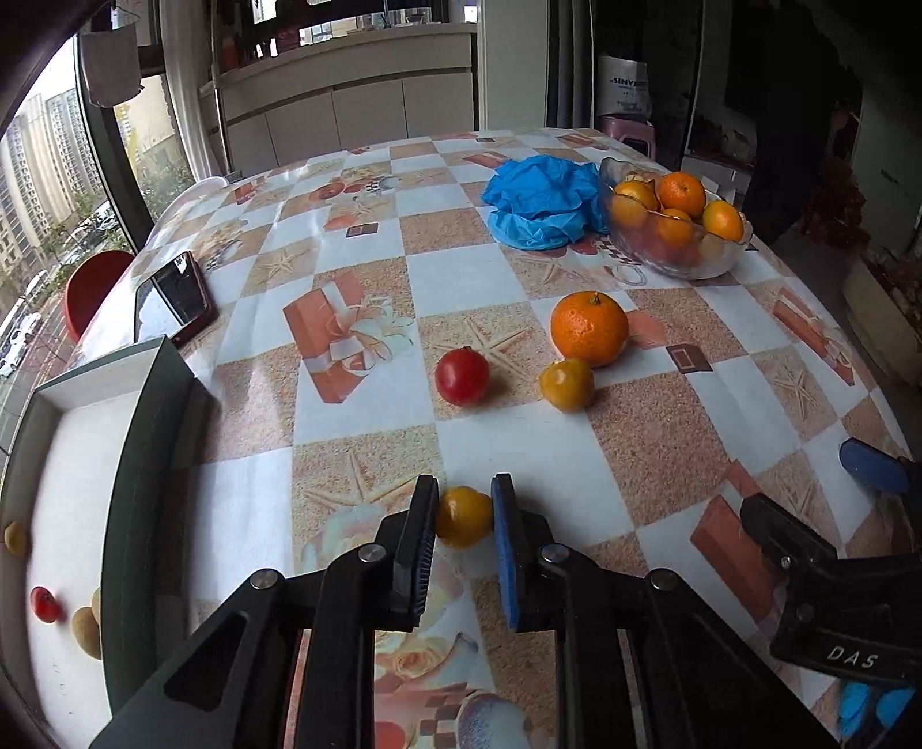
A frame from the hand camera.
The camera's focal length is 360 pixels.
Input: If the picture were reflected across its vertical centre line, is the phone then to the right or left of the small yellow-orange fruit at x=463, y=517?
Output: right
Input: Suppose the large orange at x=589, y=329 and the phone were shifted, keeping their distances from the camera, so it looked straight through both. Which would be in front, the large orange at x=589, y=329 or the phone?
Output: the large orange
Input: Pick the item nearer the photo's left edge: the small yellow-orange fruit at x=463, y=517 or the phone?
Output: the phone
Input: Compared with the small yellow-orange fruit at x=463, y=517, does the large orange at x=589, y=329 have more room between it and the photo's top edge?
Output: no
